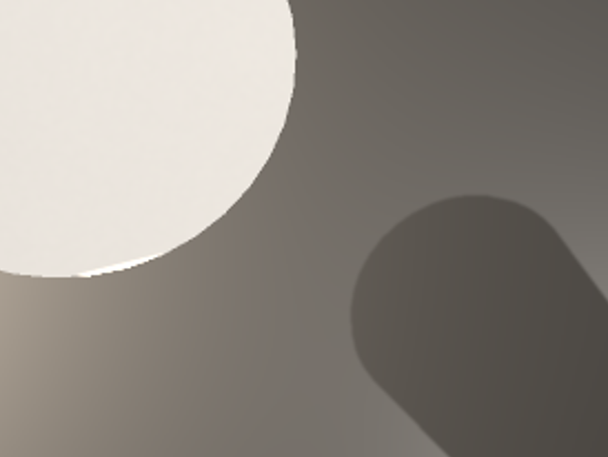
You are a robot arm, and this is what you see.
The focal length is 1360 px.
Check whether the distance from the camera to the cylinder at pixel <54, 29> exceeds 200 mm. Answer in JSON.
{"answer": false}
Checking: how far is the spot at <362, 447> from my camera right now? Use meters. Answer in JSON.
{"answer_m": 0.187}
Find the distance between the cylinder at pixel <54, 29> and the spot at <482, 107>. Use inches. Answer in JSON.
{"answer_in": 3.1}
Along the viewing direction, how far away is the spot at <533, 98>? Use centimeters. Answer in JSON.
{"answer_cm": 17.1}
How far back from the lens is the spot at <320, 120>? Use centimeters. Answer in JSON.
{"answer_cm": 16.4}
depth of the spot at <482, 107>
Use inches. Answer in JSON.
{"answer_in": 6.7}
